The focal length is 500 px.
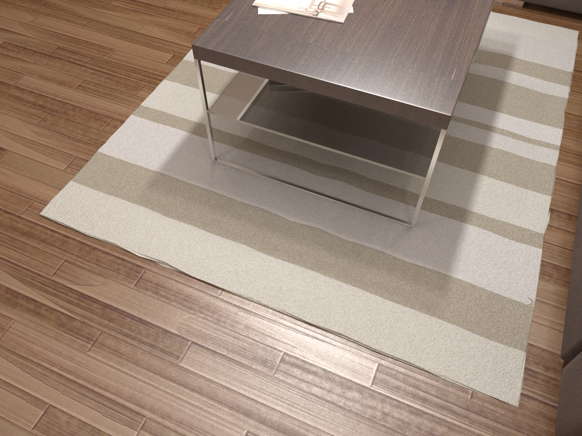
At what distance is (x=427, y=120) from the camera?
1483mm

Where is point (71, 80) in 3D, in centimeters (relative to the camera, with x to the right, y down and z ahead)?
(-105, -66, 241)

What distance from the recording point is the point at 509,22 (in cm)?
270

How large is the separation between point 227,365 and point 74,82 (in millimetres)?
1617

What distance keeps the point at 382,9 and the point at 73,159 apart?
4.48 feet

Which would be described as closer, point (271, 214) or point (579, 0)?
point (271, 214)

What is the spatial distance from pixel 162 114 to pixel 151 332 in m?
1.04

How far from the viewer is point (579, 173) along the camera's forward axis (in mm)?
2057

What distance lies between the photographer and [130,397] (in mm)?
1514

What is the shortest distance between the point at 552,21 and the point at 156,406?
8.90ft

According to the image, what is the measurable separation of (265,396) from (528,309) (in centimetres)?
92

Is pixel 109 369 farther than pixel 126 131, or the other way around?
pixel 126 131

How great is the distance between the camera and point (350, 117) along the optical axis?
1860mm

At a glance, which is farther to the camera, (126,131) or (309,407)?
(126,131)

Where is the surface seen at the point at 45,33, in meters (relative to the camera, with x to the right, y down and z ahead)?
(-1.28, -0.97, 2.64)

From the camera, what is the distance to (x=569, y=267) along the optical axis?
179 cm

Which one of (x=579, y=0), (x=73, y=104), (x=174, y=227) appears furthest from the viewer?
(x=579, y=0)

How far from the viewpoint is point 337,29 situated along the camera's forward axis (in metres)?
1.69

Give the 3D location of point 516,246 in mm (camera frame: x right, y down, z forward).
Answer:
(823, 105, 1840)

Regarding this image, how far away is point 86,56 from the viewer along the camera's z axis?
2.52 m

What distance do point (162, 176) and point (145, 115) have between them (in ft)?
1.28

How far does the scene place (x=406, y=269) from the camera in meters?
1.77

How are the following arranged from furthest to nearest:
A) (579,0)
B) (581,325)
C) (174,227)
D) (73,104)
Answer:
(579,0), (73,104), (174,227), (581,325)
